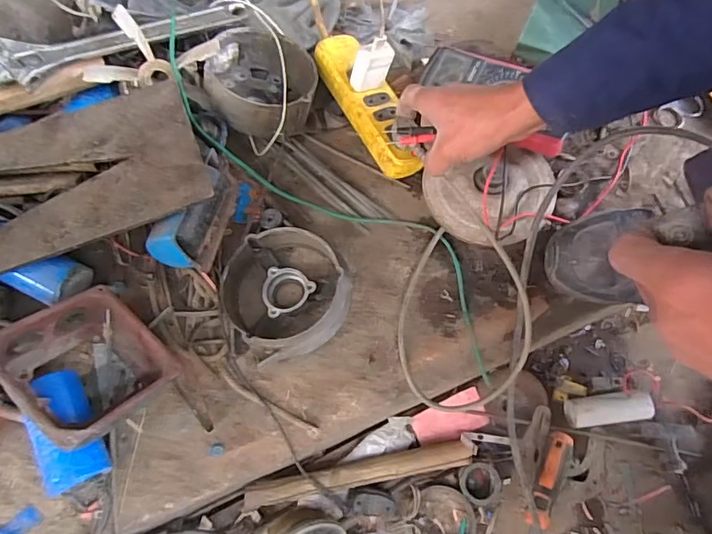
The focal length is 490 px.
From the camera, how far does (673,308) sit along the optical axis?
246 mm

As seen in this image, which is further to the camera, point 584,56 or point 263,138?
point 263,138

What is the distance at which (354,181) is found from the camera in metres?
0.570

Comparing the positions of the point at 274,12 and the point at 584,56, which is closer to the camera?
the point at 584,56

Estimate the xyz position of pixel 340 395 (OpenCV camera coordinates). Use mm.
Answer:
(-15, 128, 488)

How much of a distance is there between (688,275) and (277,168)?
433 millimetres

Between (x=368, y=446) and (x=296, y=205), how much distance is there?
29.4cm

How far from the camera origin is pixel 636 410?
600mm

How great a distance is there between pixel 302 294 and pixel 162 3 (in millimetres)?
359

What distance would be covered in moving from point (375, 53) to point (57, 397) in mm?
450

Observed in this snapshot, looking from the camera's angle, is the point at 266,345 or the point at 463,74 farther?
the point at 463,74

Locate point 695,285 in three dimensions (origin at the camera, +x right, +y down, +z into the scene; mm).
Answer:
(164, 9, 235)

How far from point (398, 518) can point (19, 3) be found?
71.0cm

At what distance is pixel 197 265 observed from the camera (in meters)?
0.487

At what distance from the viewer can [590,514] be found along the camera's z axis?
589 millimetres

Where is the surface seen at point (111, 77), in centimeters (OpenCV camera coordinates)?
(-25.7, -19.9, 51.6)

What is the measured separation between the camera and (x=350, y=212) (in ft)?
1.805

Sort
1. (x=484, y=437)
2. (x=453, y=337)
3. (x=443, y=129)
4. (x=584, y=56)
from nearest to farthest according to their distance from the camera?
(x=584, y=56), (x=443, y=129), (x=453, y=337), (x=484, y=437)

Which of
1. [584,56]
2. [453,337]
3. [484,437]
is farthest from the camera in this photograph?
[484,437]

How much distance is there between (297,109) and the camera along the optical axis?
532 millimetres

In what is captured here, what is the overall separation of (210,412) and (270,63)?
41.5cm

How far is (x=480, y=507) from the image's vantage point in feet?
1.932

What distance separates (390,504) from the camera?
566 millimetres
